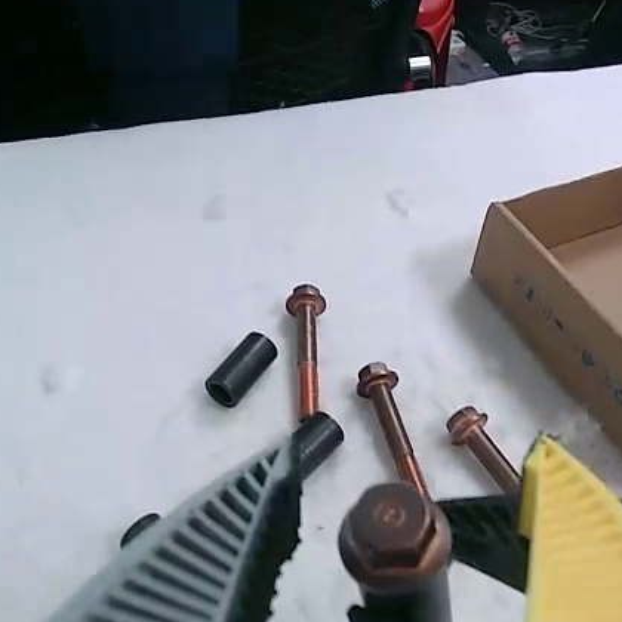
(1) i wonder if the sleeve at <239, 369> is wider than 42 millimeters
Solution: No
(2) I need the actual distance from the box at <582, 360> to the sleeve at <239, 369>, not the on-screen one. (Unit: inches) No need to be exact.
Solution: Approx. 6 inches
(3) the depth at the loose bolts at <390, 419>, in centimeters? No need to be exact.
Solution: Approx. 30 centimeters
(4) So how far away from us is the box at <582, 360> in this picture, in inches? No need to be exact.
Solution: Approx. 12 inches
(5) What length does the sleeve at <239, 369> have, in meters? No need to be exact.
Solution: Approx. 0.04 meters
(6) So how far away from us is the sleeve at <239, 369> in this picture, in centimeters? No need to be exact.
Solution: Approx. 30 centimeters
